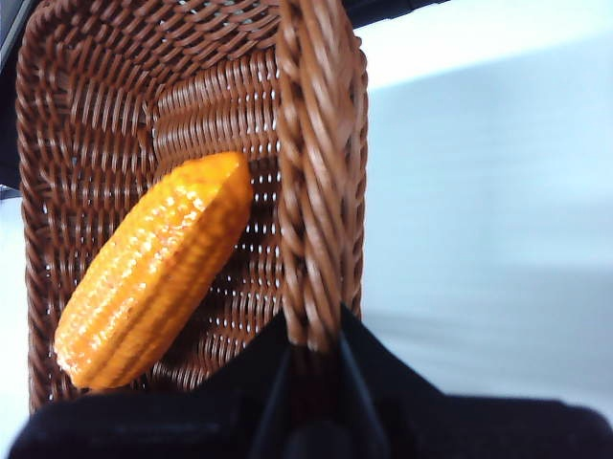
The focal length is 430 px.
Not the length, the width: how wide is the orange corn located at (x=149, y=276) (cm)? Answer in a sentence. The orange corn located at (x=149, y=276) has a width of 4.6 cm.
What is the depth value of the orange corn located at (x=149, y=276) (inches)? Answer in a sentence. Measured from the camera, the orange corn located at (x=149, y=276) is 6.7 in away.
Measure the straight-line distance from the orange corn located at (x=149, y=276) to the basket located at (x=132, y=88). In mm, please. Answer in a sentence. The estimated distance from the basket located at (x=132, y=88) to the orange corn located at (x=149, y=276) is 123 mm.
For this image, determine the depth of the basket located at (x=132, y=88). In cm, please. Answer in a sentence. From where the picture was taken, the basket located at (x=132, y=88) is about 23.9 cm away.
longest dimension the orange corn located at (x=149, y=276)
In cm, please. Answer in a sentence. From one end to the other, the orange corn located at (x=149, y=276) is roughly 11.9 cm.
